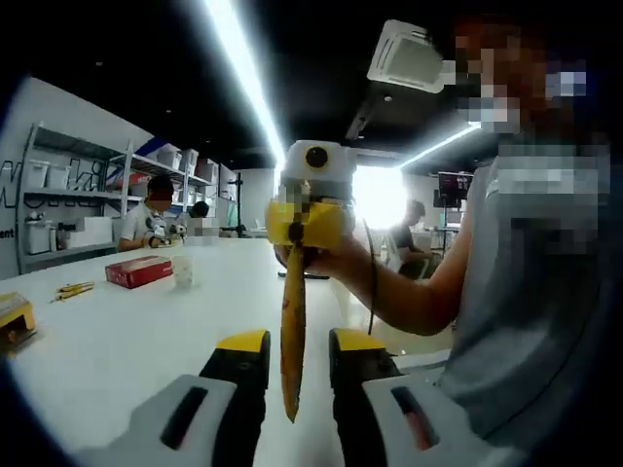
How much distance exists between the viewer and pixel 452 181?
2173mm

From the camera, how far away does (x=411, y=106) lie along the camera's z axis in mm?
2552

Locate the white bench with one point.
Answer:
[117,341]

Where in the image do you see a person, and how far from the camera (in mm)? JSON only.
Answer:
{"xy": [152, 214], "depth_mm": 1268}

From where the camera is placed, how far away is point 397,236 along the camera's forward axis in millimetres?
1966

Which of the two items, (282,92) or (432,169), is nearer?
(282,92)

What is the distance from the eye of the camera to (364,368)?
0.071 metres

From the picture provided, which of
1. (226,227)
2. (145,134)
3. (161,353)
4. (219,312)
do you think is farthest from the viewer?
(145,134)

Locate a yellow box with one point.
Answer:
(12,319)

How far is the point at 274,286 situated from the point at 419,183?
593.6cm

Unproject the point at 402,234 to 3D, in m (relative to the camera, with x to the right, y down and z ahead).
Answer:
(0.981, -0.016, 1.960)

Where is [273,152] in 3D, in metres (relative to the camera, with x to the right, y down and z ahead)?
(-0.858, -2.116, 4.824)

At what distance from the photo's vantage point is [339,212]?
0.124 metres

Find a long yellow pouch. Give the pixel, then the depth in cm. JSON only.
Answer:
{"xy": [292, 335], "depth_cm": 9.0}

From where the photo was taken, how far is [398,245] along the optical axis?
191.1cm

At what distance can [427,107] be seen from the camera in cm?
242.8

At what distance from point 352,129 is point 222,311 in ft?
14.028

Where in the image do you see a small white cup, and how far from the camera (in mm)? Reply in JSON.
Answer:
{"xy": [182, 271], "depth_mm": 457}

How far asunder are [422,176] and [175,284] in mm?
6317

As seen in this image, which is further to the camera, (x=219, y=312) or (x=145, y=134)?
(x=145, y=134)

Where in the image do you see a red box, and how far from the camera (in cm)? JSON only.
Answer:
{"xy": [139, 271], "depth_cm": 43.2}

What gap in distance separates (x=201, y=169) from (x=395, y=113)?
162.14 inches

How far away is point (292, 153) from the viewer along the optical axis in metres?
0.202
